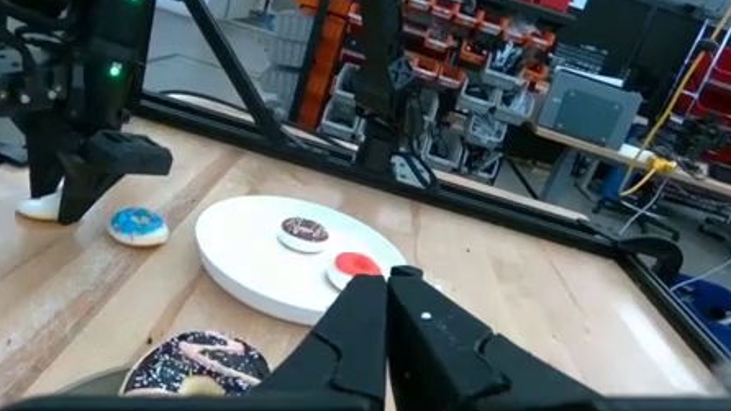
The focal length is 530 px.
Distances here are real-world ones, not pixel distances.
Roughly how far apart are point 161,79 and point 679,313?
311.0cm

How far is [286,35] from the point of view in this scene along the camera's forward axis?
96.29 inches

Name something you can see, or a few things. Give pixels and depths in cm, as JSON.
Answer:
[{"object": "tiny blue donut", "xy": [140, 226], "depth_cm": 43.5}]

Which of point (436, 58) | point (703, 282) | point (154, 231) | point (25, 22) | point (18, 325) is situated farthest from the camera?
point (703, 282)

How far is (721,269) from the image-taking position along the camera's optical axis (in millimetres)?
3268

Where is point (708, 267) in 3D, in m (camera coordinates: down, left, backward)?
(0.370, -2.043, -3.279)

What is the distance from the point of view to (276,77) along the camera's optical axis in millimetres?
2531

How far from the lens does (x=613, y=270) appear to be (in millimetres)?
702

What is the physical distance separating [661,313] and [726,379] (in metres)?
0.112

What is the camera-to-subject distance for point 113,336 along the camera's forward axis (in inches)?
12.83

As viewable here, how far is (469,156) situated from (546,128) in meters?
0.326

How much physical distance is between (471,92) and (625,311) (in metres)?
1.718

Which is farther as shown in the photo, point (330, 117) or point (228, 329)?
point (330, 117)

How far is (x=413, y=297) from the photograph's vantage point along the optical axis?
3.55 inches

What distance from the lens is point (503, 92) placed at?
2174 millimetres

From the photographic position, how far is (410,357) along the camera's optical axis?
83mm

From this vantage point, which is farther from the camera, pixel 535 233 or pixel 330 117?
pixel 330 117

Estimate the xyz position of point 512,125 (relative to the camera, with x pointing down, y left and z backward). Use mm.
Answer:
(-347, -626, -2316)
